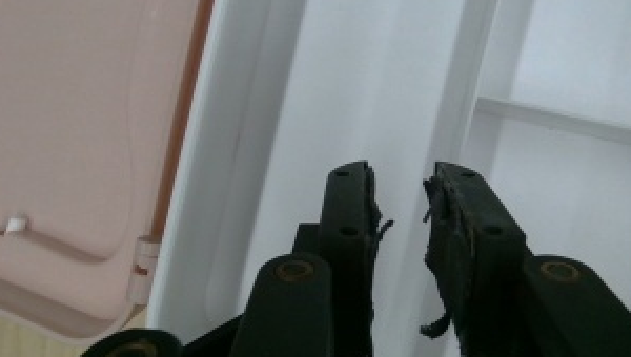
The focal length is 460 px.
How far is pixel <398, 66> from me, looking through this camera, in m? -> 0.147 m
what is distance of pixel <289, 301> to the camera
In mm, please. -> 66 mm
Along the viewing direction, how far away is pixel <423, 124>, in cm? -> 14.6 cm
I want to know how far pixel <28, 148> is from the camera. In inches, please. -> 7.9 in
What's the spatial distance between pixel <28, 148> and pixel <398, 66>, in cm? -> 15.7 cm
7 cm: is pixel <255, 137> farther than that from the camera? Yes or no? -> yes
